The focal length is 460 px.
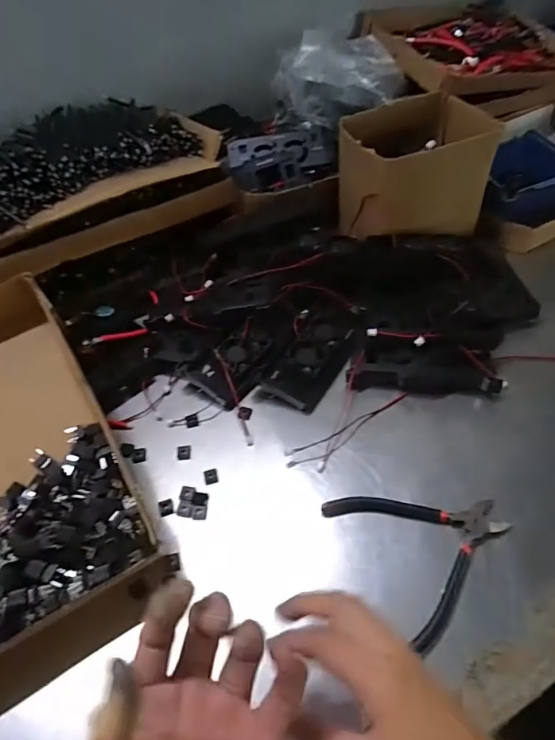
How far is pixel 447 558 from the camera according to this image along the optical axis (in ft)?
1.207

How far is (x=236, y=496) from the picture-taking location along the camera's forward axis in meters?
0.434

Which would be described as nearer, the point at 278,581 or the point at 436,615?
the point at 436,615

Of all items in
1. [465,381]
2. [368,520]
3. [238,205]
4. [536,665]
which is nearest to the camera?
[536,665]

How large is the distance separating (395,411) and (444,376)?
2.53 inches

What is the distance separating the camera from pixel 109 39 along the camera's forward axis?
4.636 ft

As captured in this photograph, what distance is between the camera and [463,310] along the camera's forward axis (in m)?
0.477

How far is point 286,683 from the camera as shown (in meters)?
0.239

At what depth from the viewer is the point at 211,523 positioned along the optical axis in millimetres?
419

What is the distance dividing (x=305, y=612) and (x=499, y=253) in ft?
1.592

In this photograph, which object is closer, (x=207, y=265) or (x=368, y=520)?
(x=368, y=520)

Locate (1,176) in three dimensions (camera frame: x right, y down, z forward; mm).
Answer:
(-306, -215, 509)

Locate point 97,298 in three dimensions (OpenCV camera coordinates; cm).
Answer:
(-22.4, -8.9, 57.2)

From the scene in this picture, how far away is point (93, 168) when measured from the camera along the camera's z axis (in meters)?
0.546

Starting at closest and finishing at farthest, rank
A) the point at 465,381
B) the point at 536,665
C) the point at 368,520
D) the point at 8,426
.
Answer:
the point at 536,665, the point at 368,520, the point at 465,381, the point at 8,426

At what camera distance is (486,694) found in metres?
0.313

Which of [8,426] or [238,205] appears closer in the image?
[238,205]

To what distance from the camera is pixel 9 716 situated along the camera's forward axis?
1.110 ft

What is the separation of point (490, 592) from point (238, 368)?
1.000 feet

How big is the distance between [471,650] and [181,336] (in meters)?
0.394

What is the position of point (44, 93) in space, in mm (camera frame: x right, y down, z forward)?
(-668, -791, 1315)

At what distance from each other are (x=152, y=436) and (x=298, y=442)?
6.00 inches

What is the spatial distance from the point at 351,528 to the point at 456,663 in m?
0.119
